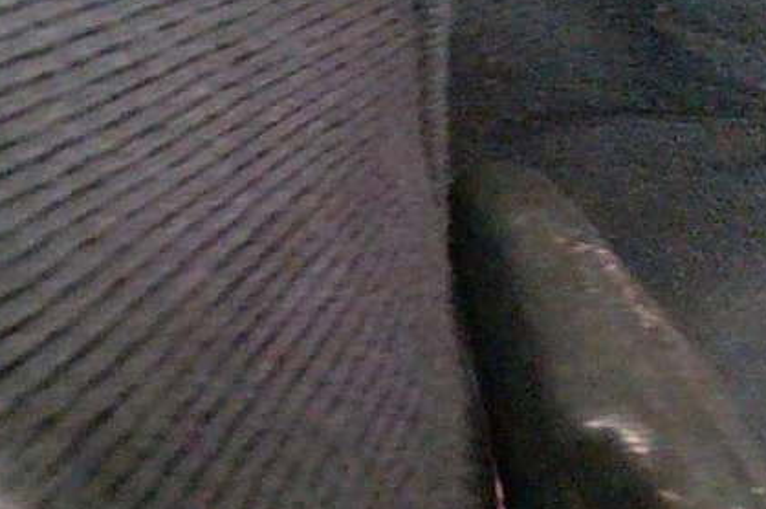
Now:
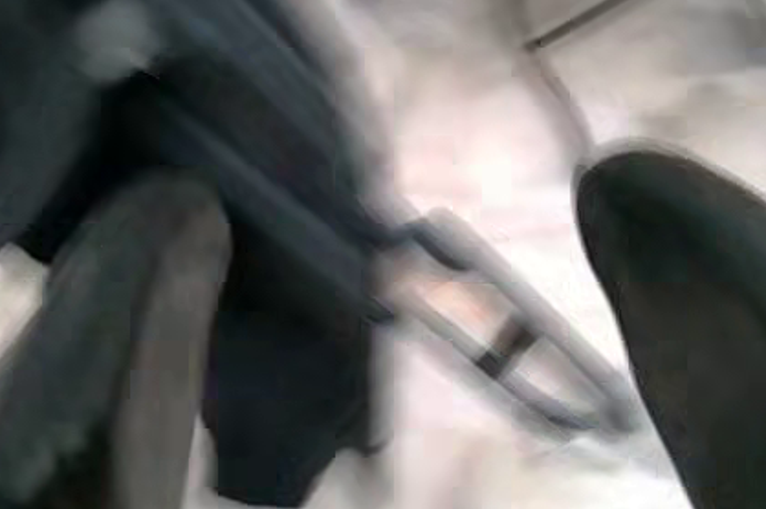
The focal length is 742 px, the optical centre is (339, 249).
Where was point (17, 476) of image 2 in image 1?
on the gripper
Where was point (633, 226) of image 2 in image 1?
on the gripper
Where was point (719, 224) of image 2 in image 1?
on the gripper
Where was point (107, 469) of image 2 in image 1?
on the gripper
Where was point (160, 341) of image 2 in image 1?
on the gripper
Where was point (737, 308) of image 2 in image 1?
on the gripper
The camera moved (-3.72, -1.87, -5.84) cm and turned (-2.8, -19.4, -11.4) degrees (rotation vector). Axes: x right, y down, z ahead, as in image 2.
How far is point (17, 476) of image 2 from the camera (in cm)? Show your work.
Same point in image 1: it moves with the camera, so can't triangulate
Depth by eye ≈ 6.3 cm
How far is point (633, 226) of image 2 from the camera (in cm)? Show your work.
Same point in image 1: it moves with the camera, so can't triangulate
Depth by eye ≈ 8.9 cm
